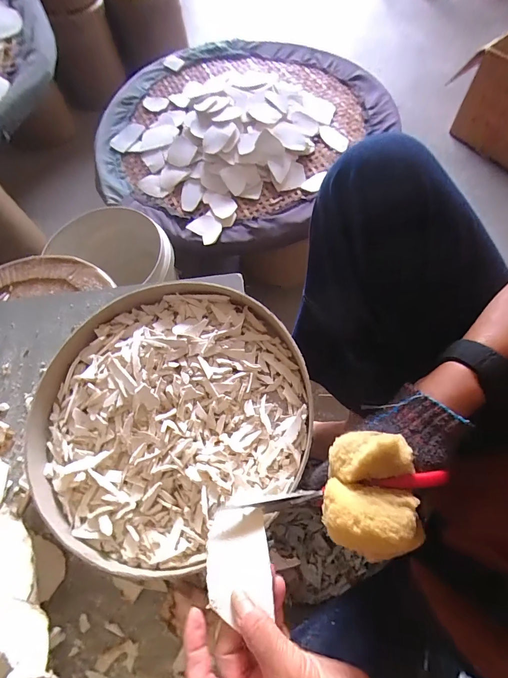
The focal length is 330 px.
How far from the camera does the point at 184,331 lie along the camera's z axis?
40.0 cm

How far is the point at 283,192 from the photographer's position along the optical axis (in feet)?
2.71

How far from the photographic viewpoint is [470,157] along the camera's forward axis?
43.14 inches

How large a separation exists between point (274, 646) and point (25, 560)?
233mm

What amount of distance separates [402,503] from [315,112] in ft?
3.15

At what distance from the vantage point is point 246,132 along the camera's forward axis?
84.4 cm

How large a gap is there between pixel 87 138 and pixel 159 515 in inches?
61.95

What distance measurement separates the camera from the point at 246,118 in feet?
2.76

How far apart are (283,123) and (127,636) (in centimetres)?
97.2

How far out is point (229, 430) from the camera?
0.37m

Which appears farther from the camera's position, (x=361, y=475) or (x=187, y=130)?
(x=187, y=130)

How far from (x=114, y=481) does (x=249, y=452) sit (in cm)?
14.4

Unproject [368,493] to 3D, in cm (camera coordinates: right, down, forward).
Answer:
(7.8, 10.5, 22.6)

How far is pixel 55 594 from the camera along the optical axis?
0.33 meters

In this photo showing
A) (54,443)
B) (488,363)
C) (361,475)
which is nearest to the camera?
(361,475)

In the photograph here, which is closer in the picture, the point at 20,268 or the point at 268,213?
the point at 20,268

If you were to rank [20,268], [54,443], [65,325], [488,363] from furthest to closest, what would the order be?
[20,268]
[65,325]
[54,443]
[488,363]

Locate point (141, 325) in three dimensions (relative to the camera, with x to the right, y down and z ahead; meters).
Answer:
(-0.142, -0.017, 0.418)

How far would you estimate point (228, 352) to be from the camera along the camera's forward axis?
0.40 meters

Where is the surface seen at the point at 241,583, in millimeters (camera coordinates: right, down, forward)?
(-9, 183, 250)

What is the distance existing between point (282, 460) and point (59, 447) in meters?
0.25

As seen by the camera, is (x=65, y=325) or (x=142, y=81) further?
(x=142, y=81)

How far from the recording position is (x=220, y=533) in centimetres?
26.6
